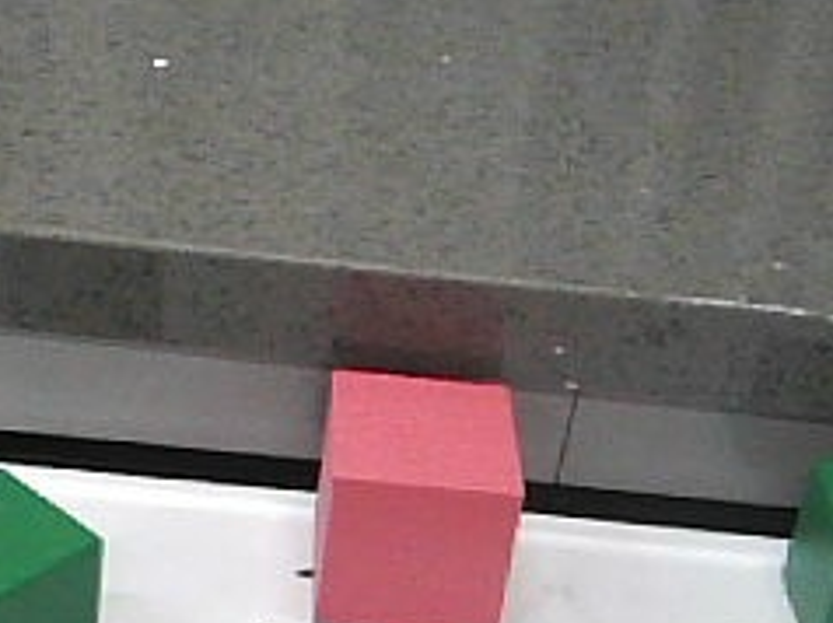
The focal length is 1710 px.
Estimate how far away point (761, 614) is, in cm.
57.2
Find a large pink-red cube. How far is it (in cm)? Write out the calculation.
Position in the image: (421, 495)
Edge pixels: (318, 497), (520, 516)
Apparent span = √((520 − 318)² + (516 − 497)²) = 203 px
Physical span ≈ 6.2 cm
Distance = focal length × physical span ÷ apparent span = 1710 × 6.2 ÷ 203 = 52.2 cm
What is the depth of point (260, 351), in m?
0.58
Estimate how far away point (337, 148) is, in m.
0.64
